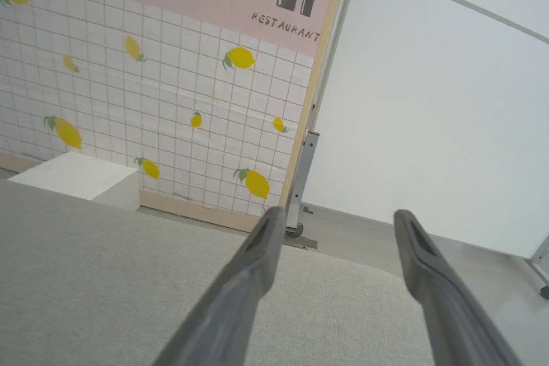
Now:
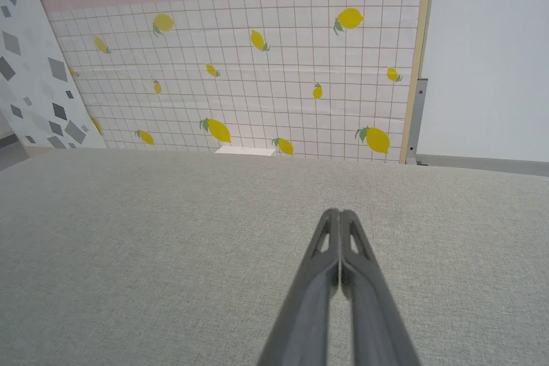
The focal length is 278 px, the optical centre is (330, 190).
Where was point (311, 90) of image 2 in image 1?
[189, 116]
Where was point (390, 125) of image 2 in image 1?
[271, 172]
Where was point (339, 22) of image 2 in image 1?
[229, 58]
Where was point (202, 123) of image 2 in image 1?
[47, 119]
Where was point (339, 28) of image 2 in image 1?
[229, 63]
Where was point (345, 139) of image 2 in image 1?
[221, 176]
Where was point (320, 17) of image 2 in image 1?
[209, 46]
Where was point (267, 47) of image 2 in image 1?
[143, 58]
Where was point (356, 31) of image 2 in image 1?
[246, 71]
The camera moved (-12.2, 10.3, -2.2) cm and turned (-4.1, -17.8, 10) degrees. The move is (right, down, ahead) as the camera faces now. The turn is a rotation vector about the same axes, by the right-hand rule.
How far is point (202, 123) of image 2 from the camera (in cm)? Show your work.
Same point in image 1: (47, 119)
Lens distortion: too large to triangulate
Estimated depth ≈ 103.5 cm
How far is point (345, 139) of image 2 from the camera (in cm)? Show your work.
Same point in image 1: (221, 176)
Lens distortion: small
Corrected for the turn = (221, 176) rotated by (4.1, 17.8, -10) degrees = (309, 168)
Shift in x = 309 - 345 = -36 px
Pixels from centre = 309 - 330 = -21 px
Depth = (focal length · move right - pixels from centre · move ahead) / shift = (278 · (-12.2) - (-21) · (-2.2)) / (-36) = (-3391.6 - 46.2) / (-36) = -3437.8 / (-36) = 95.5 cm
